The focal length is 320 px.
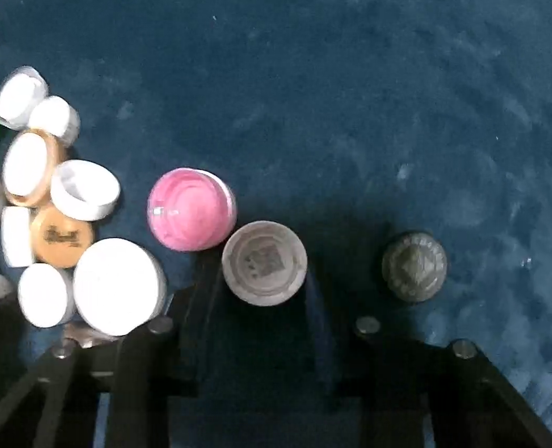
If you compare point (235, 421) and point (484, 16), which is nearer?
point (235, 421)

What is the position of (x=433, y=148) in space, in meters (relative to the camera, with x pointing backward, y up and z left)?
(-0.129, 0.032, -0.070)

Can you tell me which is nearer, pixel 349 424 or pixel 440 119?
pixel 349 424

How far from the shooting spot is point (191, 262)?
12.2 cm

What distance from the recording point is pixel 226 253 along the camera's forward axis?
112 millimetres

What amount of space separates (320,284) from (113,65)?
148mm

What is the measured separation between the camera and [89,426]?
0.054 meters

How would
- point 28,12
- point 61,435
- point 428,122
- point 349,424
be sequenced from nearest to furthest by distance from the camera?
1. point 61,435
2. point 349,424
3. point 428,122
4. point 28,12

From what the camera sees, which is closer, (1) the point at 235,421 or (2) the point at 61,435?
(2) the point at 61,435

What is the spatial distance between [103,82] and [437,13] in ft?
0.636

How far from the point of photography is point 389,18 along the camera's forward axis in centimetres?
14.2

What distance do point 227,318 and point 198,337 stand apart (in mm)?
45

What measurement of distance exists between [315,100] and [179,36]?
0.265ft

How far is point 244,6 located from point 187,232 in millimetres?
126

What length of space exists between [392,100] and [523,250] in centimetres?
9.6

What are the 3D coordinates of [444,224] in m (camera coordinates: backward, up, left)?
(-0.122, -0.002, -0.071)

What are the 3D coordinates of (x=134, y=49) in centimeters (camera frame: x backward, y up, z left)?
(-14.2, 9.2, 7.5)

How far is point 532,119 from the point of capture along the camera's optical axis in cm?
13.1

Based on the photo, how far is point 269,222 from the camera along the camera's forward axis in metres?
0.115

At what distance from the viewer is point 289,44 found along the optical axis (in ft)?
0.456

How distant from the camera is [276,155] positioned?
0.129m

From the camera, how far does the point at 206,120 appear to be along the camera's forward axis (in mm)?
132

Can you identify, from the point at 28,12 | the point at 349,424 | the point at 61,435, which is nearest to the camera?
the point at 61,435
